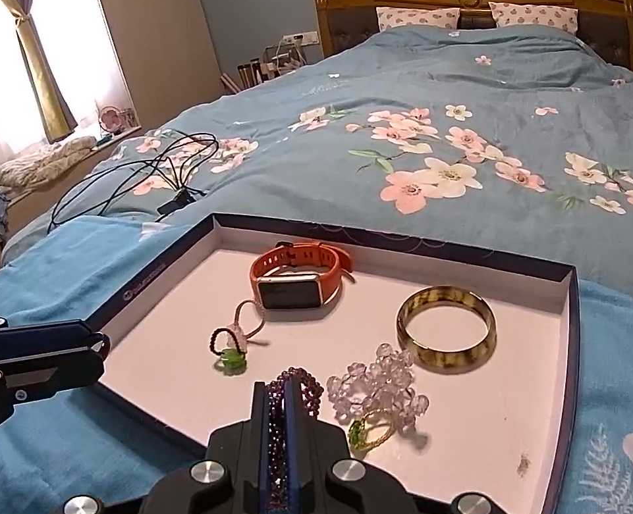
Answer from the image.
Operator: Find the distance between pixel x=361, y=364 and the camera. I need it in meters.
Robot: 0.220
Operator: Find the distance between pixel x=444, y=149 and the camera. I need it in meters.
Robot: 0.612
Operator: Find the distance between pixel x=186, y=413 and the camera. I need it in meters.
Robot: 0.215
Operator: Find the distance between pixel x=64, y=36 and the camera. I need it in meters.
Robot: 1.951
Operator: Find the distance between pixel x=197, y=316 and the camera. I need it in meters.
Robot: 0.288
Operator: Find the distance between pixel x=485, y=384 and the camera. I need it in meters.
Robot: 0.201
